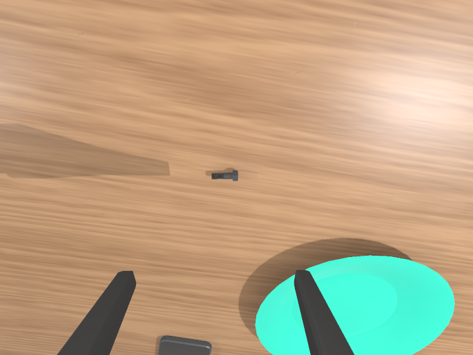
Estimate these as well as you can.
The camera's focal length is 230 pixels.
From fingertips to the plate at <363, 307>, what's the distance? I need it in m. Answer in a sentence.
It's 0.266 metres.
Tell me the sideways offset of the point at <157, 227> relative to the end effector. I need it in m. Tell me briefly.
Something like 0.071 metres left.
Is the bolt less than 0.2 metres away from the gripper tips or not? Return a boolean.
true
what in-plane offset gets the end effector aligned with the point at <441, 321> in the wrist cam view
I need it in m. Answer in a sentence.
Go 0.252 metres right and 0.174 metres down.
